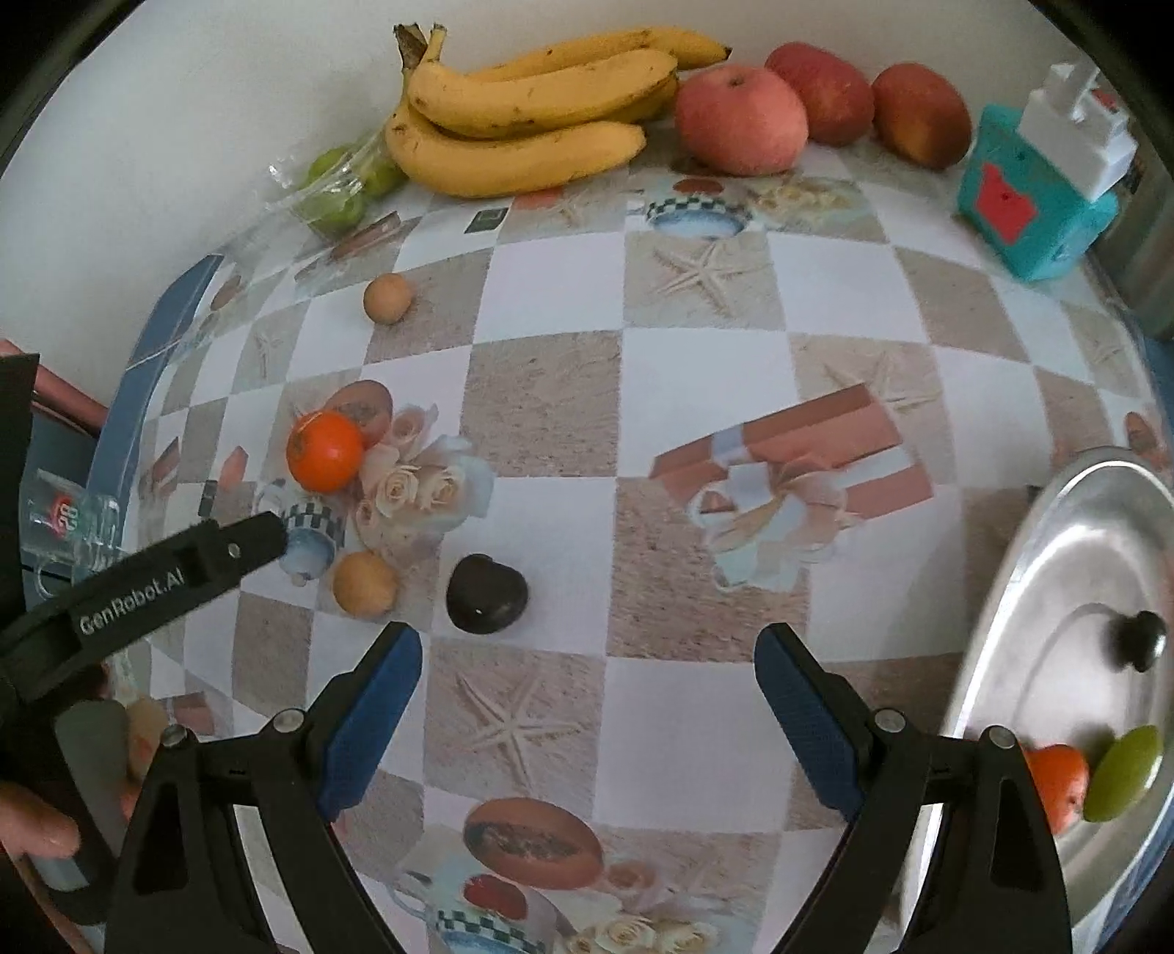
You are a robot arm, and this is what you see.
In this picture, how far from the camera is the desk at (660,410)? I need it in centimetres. approximately 16.0 centimetres
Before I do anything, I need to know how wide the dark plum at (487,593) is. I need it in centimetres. approximately 2.6 centimetres
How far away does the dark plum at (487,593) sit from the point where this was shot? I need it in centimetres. approximately 13.9 centimetres
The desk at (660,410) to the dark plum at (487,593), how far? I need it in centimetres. approximately 8.8 centimetres
